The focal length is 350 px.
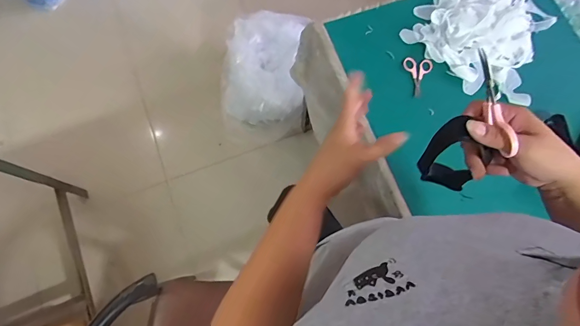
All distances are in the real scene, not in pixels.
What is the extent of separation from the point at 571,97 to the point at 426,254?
0.974 metres

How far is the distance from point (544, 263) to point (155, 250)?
1651 mm

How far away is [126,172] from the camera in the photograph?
165.9 centimetres

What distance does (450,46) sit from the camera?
2.988ft

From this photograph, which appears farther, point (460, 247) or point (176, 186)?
point (176, 186)

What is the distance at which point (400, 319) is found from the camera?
21.3cm

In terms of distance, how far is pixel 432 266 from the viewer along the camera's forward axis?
0.254 metres

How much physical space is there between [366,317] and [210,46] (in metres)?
1.818

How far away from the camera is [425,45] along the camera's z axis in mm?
925

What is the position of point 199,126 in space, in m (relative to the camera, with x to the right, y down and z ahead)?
(-0.458, -0.183, 1.789)

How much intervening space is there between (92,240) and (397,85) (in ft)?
4.653

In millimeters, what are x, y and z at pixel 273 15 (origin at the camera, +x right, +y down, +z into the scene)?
(-68, -616, 1476)

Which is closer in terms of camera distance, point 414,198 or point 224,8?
point 414,198

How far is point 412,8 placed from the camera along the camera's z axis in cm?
97.6

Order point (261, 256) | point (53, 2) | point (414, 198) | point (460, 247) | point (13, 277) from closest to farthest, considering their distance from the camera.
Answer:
point (460, 247)
point (261, 256)
point (414, 198)
point (13, 277)
point (53, 2)

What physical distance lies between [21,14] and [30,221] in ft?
3.619

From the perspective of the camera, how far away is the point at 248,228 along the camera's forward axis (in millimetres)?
1755

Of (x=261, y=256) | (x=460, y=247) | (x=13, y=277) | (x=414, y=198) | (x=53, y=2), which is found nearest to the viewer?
(x=460, y=247)

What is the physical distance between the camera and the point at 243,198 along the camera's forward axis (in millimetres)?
1745

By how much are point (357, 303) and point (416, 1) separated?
3.171 feet

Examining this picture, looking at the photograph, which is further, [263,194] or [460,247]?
[263,194]

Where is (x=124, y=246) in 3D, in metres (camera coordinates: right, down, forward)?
(-0.747, 0.378, 1.600)

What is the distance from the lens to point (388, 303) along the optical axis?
0.751ft
